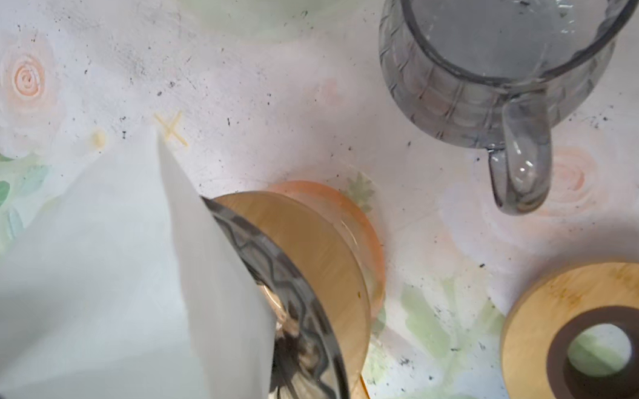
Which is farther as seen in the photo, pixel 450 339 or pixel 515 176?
pixel 450 339

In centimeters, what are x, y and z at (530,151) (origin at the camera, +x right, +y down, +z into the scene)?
(7.6, -1.6, 15.0)

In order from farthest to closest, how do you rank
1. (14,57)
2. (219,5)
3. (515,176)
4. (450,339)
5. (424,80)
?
(14,57), (219,5), (450,339), (424,80), (515,176)

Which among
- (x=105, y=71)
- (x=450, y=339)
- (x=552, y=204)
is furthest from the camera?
(x=105, y=71)

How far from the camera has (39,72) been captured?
314 mm

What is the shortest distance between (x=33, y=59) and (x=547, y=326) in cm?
39.2

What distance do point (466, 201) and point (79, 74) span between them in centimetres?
28.9

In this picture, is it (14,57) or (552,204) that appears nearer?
(552,204)

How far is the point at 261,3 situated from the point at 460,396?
0.259 meters

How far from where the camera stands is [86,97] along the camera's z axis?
0.304 metres

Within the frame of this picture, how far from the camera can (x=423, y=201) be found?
24.3 centimetres

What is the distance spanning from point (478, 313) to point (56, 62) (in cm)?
34.4

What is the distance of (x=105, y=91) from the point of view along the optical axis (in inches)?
11.76

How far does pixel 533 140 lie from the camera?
149mm

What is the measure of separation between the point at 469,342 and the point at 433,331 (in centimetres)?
2.1

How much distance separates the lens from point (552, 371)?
0.207 meters

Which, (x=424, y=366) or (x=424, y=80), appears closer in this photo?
(x=424, y=80)

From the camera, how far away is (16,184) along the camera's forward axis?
0.330 m

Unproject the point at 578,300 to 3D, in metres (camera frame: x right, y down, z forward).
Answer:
(0.125, 0.046, 0.201)

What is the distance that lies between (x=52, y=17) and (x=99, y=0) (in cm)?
4.5

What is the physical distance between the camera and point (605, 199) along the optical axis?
21.8 centimetres

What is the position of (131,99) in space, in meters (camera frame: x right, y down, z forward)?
(-0.137, -0.068, 0.293)

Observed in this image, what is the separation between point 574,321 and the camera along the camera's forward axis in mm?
202
